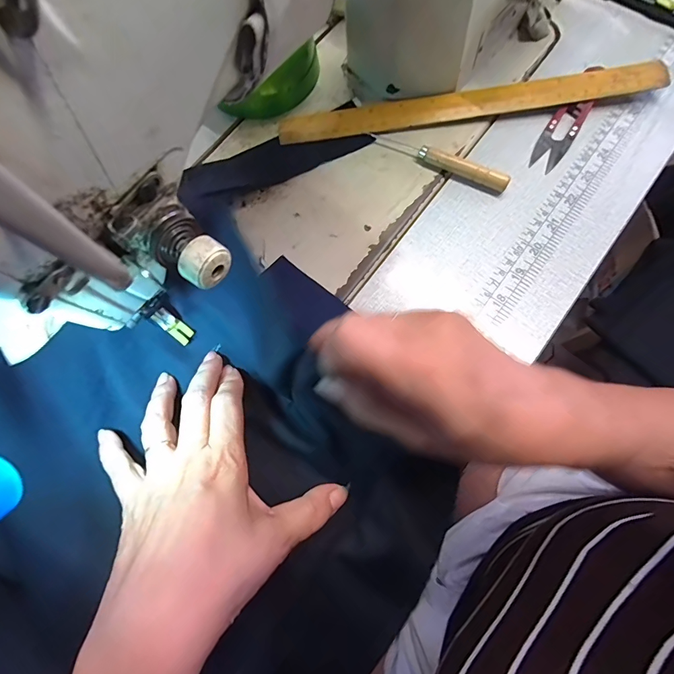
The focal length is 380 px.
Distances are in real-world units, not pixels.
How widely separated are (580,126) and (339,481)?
324 mm

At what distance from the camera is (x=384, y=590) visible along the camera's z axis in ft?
0.735

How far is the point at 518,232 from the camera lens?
11.28 inches

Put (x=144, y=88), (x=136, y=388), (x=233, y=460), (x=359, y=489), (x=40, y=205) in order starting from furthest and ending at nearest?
(x=136, y=388) → (x=359, y=489) → (x=233, y=460) → (x=144, y=88) → (x=40, y=205)

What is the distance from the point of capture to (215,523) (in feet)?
0.607

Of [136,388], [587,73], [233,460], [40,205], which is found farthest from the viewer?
[587,73]

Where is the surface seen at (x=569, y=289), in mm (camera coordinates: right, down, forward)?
(163, -34, 271)

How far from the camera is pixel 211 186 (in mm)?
306

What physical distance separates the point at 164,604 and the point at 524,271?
0.287m

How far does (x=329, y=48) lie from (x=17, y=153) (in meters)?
0.334

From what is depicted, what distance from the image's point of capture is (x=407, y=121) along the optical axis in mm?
309

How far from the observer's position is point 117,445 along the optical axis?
23.6 cm

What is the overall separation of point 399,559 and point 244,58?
260mm

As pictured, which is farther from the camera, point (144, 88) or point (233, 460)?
point (233, 460)

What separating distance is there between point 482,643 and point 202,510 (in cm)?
18.6

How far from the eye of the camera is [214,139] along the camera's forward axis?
0.323m

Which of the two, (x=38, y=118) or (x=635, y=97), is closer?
(x=38, y=118)

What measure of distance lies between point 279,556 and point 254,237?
8.47 inches

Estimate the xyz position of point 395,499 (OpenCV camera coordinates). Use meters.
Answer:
(0.033, 0.092, 0.221)

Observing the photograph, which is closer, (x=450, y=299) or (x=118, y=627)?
(x=118, y=627)

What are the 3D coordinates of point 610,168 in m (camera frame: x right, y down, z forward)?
(0.210, -0.130, 0.296)

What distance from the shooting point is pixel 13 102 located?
93 millimetres

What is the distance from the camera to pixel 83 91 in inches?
4.05
